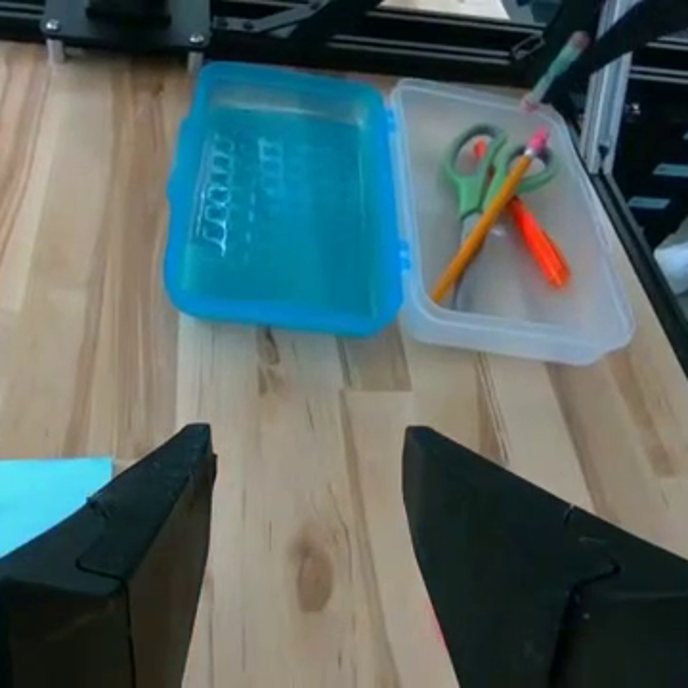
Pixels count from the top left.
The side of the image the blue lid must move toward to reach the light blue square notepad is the left.
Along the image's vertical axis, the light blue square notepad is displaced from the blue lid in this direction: down.
